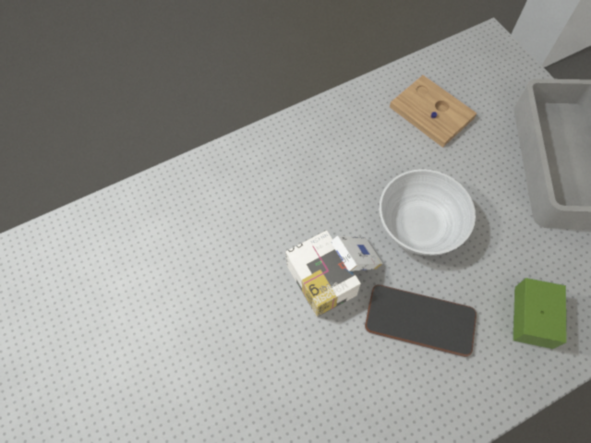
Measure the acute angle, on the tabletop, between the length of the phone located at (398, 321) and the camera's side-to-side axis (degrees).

15°

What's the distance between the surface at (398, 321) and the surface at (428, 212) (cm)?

18 cm

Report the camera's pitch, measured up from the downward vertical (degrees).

26°

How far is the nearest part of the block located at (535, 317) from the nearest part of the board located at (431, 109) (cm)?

25 cm

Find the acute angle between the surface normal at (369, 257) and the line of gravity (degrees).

49°

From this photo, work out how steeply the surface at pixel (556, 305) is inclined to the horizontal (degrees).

0°

